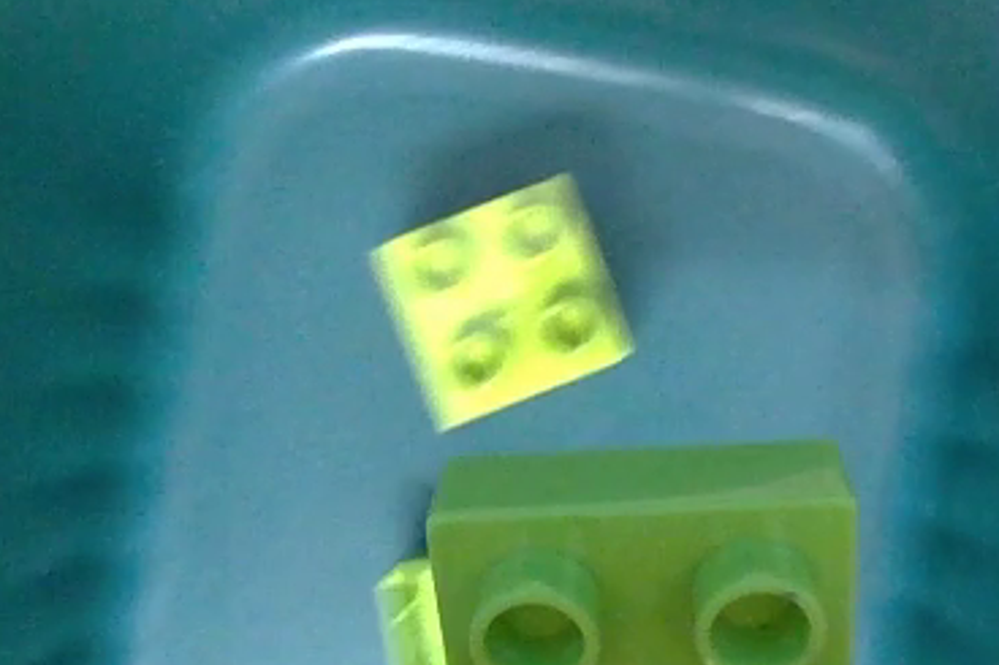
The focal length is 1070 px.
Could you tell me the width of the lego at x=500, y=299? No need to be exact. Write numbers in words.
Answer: thirty-four millimetres
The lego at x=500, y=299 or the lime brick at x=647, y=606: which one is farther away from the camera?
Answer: the lego
